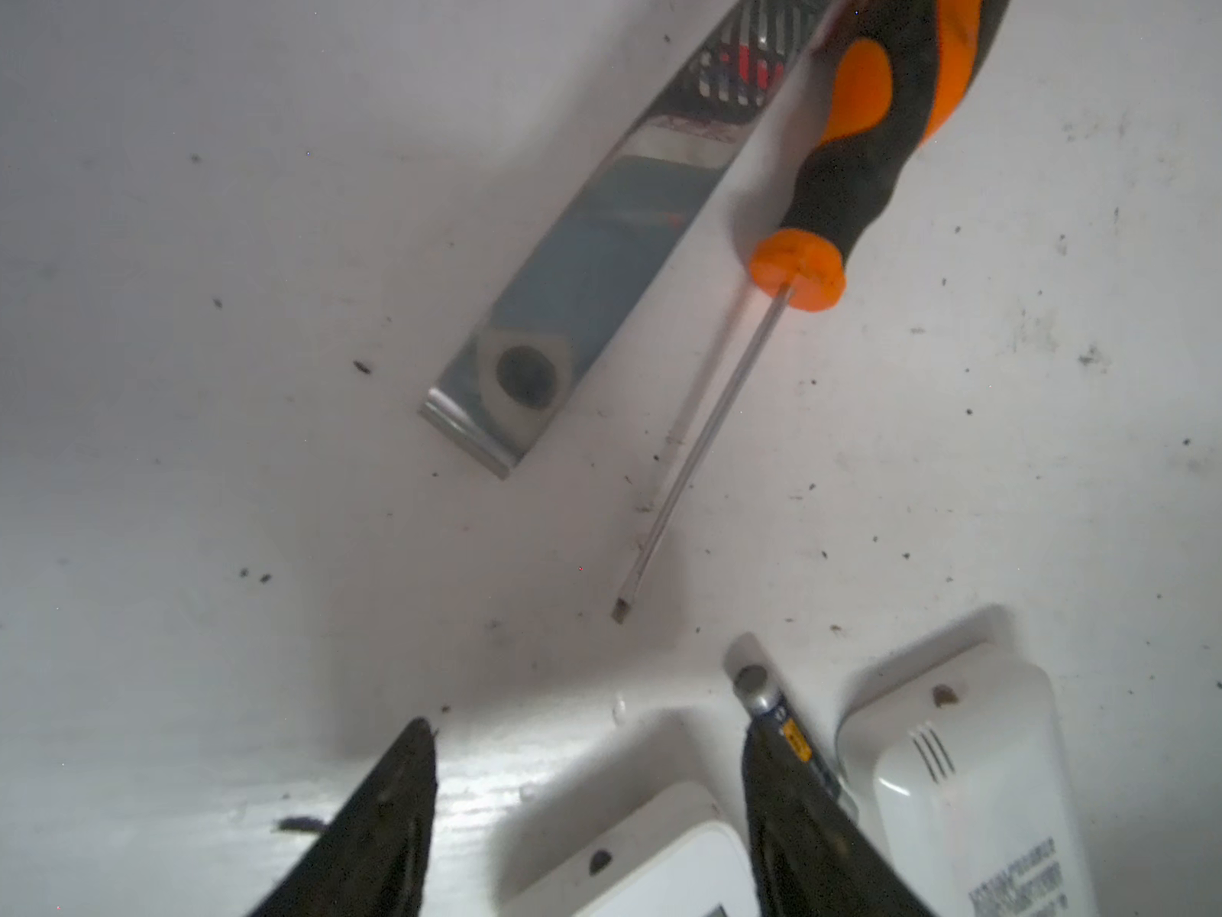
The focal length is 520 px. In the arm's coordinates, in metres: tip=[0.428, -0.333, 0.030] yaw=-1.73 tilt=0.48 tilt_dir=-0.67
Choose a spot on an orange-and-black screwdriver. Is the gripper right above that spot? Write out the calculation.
Orange-and-black screwdriver: at (917, 46)
Spot straight below the gripper: (561, 698)
Offset right in the picture ≈ 0.062 m
Offset up in the picture ≈ 0.120 m
Picture right, in the arm's axes = (cos(yaw), sin(yaw)) = (cos(-1.73), sin(-1.73)) = (-0.159, -0.987)
Picture up, in the arm's axes = (-sin(yaw), cos(yaw)) = (0.987, -0.159)
Move = offset right · picture right + offset up · picture up = 0.062 · (-0.159, -0.987) + 0.120 · (0.987, -0.159) = (0.109, -0.080) m
New position = tip + move = (0.428, -0.333) + (0.109, -0.080) = (0.537, -0.413) m
Distance to move = √(0.109² + (-0.080)²) = 0.135 m
Lined up (within 0.02 m)? 0.135 ≥ 0.02, so no
